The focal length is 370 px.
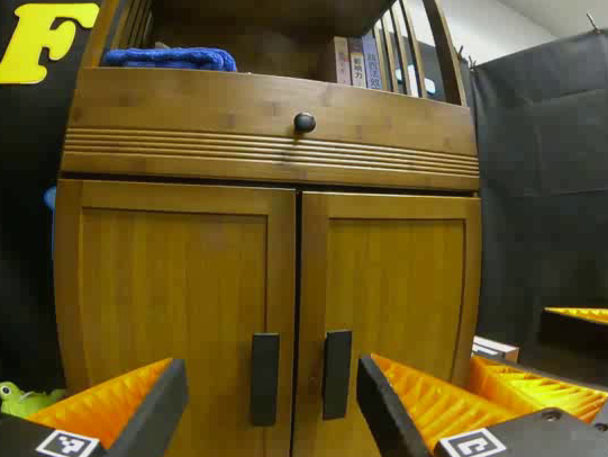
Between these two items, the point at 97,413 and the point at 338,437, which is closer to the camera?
the point at 97,413

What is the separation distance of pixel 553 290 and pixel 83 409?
52.04 inches

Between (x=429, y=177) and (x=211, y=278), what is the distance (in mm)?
334

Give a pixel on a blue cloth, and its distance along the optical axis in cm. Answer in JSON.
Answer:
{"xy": [170, 59], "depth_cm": 39.3}

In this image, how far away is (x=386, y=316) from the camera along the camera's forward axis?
465 mm

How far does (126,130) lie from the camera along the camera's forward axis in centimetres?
36.2

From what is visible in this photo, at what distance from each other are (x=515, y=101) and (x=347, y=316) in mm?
1239

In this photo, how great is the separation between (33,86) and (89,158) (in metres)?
0.587

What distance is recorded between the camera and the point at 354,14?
0.762 meters

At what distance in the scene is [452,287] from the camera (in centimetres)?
51.0

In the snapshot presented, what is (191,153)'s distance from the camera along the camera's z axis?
38.7 centimetres

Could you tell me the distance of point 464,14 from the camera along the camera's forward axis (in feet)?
5.741

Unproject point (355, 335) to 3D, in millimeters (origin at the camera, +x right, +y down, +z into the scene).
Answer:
(69, 159, 448)

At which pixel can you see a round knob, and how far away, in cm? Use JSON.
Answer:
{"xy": [304, 123], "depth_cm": 42.1}

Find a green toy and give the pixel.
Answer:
(25, 397)

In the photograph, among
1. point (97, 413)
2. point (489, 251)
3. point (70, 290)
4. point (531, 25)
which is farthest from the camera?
point (531, 25)

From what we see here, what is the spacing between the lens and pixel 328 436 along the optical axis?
0.437 meters

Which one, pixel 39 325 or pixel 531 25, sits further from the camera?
pixel 531 25

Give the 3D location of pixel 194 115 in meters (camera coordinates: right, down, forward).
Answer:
(-0.128, -0.151, 0.391)

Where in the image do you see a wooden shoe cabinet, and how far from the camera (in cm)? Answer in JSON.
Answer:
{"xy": [272, 155], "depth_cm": 41.8}

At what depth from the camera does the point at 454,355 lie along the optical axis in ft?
1.667
